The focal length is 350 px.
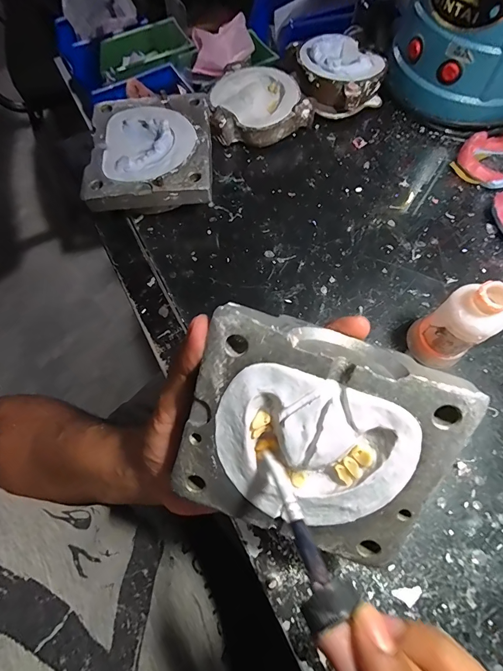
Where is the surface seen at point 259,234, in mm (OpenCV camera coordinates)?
(7, -97, 335)

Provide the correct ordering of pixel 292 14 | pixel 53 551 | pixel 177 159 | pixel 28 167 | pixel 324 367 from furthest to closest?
pixel 28 167
pixel 292 14
pixel 177 159
pixel 53 551
pixel 324 367

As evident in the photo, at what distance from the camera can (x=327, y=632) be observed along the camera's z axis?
0.12 m

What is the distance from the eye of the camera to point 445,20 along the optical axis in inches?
12.74

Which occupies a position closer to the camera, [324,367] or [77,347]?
[324,367]

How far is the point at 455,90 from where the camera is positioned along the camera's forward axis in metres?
0.35

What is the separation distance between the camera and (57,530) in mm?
214

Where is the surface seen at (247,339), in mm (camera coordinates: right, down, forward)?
(-2, 2, 160)

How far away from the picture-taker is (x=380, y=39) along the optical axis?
0.40 m

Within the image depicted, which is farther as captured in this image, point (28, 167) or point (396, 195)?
point (28, 167)

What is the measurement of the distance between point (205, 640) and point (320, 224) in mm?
369

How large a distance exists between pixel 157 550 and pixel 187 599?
4.4 centimetres

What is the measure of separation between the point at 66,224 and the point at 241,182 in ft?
4.44

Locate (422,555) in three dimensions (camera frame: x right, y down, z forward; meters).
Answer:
(0.115, 0.148, 0.234)

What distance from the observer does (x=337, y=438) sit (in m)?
0.16

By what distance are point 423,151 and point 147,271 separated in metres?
0.32

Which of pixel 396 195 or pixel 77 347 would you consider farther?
pixel 77 347

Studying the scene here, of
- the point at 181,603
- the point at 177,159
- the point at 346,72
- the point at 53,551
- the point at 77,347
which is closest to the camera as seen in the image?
the point at 53,551

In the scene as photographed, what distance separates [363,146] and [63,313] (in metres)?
1.19

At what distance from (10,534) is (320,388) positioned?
0.19m

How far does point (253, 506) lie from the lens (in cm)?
19.2

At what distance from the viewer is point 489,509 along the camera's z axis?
24.4 centimetres

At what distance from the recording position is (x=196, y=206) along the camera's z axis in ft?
1.13
